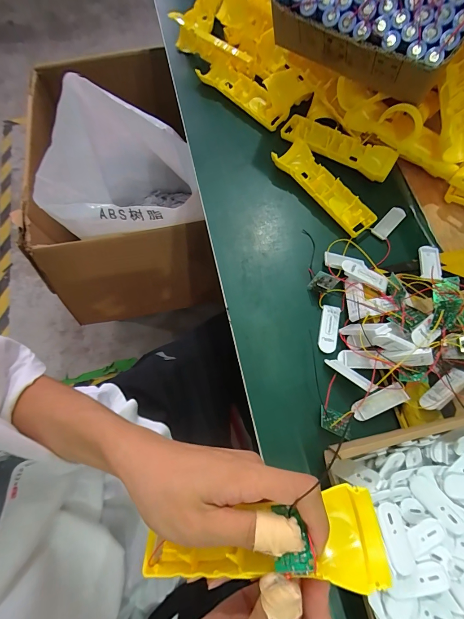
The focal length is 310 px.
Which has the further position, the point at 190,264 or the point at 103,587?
the point at 190,264

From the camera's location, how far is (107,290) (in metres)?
0.772

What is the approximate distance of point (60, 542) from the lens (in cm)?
31.5

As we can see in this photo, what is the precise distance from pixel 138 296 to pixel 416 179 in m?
0.638

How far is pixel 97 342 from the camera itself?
1.160 meters

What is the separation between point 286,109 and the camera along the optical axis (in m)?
0.458

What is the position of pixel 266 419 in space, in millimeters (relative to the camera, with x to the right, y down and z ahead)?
(38, 122, 339)

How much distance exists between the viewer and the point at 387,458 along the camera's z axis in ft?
0.882

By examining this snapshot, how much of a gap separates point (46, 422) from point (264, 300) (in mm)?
263

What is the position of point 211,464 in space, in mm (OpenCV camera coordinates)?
(-14, 105, 209)

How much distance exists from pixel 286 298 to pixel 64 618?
38.0cm

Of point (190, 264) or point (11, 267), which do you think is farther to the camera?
point (11, 267)

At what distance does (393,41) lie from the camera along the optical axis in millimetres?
315

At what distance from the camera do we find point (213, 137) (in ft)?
1.529

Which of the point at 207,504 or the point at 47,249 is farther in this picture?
the point at 47,249

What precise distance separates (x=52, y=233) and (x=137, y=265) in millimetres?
223

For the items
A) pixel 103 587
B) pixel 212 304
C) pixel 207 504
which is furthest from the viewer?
pixel 212 304

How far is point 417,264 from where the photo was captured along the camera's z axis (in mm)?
380

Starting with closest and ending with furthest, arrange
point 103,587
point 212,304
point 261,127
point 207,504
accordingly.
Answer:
point 207,504
point 103,587
point 261,127
point 212,304

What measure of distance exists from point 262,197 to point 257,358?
22.8cm

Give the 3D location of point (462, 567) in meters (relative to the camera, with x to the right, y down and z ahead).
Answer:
(0.184, 0.205, 0.245)

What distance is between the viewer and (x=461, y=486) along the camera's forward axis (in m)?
0.259

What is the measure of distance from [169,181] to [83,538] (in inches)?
37.64
